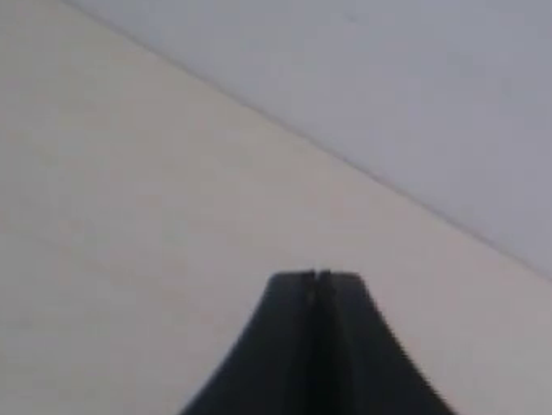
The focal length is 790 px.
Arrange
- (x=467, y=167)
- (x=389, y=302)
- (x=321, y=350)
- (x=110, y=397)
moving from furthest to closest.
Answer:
(x=467, y=167)
(x=389, y=302)
(x=110, y=397)
(x=321, y=350)

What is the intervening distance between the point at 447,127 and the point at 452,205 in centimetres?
9.1

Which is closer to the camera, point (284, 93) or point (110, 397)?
point (110, 397)

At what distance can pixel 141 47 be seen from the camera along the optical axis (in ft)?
2.285

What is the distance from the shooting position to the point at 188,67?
2.323 ft

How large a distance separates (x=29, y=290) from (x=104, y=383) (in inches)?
2.50

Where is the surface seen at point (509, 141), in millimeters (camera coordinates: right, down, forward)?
(215, -60, 724)

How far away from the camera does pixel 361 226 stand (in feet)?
2.212

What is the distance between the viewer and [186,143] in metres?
0.620

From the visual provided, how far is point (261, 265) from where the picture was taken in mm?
555

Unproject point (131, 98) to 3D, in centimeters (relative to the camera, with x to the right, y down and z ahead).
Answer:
(-11.2, -8.5, 62.3)

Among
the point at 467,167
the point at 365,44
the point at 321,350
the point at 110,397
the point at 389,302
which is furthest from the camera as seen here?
the point at 467,167

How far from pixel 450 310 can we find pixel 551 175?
0.185 meters

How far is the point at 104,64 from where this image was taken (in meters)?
0.639

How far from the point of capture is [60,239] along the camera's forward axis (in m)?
0.469

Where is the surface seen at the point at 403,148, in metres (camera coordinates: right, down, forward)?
(0.120, -0.055, 0.740)

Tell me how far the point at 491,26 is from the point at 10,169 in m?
0.399

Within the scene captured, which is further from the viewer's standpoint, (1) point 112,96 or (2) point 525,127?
(2) point 525,127

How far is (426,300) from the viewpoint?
0.642 metres

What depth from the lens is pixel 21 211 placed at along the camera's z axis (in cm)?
46.8

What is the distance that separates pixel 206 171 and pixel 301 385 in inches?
20.56

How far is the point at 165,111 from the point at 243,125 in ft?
0.265
